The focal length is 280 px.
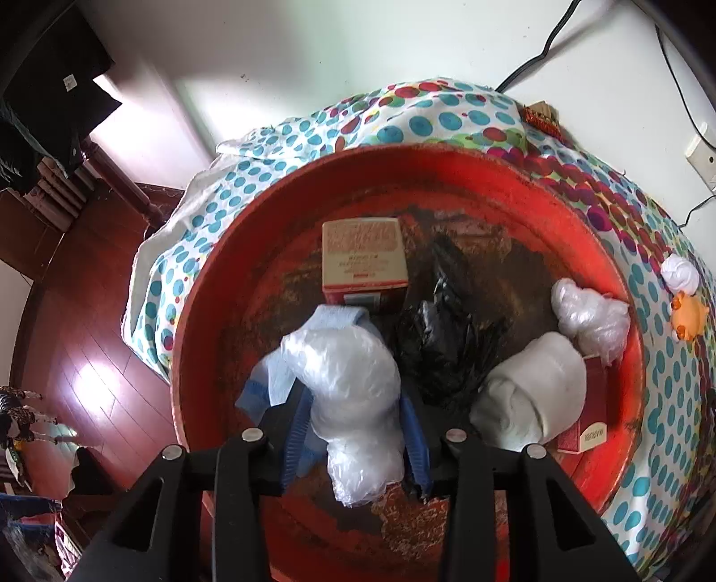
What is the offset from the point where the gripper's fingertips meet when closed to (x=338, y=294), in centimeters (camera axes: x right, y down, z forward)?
(-0.7, -4.2, 1.0)

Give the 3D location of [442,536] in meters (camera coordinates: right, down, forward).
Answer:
(0.058, 0.148, 0.126)

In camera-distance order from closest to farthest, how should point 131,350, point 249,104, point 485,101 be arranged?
point 485,101 → point 249,104 → point 131,350

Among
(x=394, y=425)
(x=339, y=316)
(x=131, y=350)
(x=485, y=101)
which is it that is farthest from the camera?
(x=131, y=350)

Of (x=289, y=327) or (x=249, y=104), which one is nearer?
(x=289, y=327)

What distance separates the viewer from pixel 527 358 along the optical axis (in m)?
0.12

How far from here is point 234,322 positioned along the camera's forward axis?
18.1cm

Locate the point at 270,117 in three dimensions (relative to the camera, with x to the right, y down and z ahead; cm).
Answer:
(-17.1, -39.8, 45.2)

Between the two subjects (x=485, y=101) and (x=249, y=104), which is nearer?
(x=485, y=101)

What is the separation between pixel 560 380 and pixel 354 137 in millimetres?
291

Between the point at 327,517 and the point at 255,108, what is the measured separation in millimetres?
654

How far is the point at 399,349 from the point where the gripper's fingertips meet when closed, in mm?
29

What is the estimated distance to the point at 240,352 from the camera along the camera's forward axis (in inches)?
6.97

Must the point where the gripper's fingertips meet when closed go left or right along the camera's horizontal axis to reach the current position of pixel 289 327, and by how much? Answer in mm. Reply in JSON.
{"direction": "left", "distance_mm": 43}

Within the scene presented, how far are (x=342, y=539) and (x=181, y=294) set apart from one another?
0.33 m

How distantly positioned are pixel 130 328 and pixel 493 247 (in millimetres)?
507

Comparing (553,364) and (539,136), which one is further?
(539,136)

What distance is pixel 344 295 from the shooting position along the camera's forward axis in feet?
0.47

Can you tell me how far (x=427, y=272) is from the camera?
186mm

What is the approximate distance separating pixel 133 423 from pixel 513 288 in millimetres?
1205

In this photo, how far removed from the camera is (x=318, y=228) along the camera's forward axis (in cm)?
20.2

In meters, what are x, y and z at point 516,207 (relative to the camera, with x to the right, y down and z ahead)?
(0.138, -0.087, 0.192)

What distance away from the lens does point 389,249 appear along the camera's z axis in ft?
0.47

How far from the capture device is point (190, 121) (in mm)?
516

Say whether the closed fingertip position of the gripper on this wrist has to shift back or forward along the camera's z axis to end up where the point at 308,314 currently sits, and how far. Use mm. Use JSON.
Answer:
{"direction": "forward", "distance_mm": 52}

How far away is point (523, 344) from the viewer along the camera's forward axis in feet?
0.54
